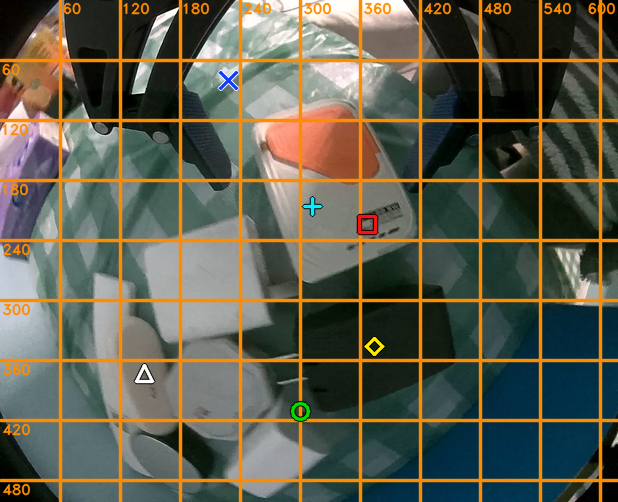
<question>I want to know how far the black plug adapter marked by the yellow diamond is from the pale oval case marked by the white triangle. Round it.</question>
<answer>12 centimetres.</answer>
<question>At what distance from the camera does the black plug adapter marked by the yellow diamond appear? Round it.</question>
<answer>8 centimetres.</answer>
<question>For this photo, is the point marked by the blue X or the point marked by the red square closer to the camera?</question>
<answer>The point marked by the red square.</answer>
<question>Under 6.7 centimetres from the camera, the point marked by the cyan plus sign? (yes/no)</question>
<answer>No.</answer>
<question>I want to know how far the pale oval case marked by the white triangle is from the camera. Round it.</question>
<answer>9 centimetres.</answer>
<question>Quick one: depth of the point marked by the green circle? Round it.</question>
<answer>9 centimetres.</answer>
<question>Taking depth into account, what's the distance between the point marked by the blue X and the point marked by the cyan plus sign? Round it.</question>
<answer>13 centimetres.</answer>
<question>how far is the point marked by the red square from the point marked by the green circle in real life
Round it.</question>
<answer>9 centimetres.</answer>
